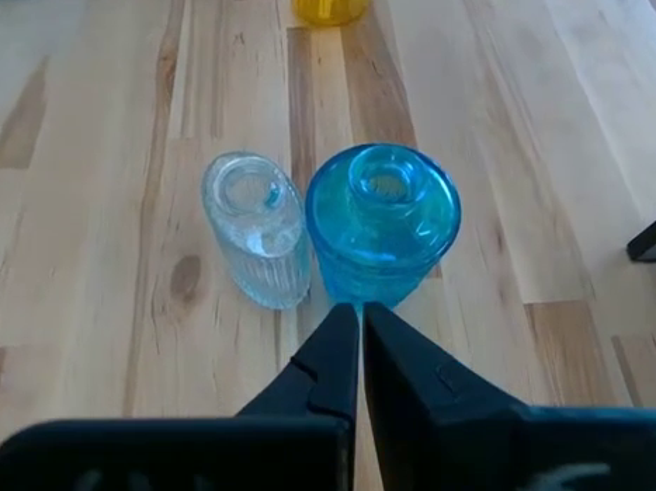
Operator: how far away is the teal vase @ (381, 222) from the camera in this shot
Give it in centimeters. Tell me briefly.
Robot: Seen from the camera, the teal vase @ (381, 222) lies at a depth of 19.1 cm.
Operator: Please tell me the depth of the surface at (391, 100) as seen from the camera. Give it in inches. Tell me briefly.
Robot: Relative to the camera, the surface at (391, 100) sits at a depth of 13.3 in.
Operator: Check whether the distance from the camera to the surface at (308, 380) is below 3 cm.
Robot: no
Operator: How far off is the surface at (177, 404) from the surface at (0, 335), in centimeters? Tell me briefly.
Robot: Measured in 3D, the distance from the surface at (0, 335) to the surface at (177, 404) is 11.3 cm.
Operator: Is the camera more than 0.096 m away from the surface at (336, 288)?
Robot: yes
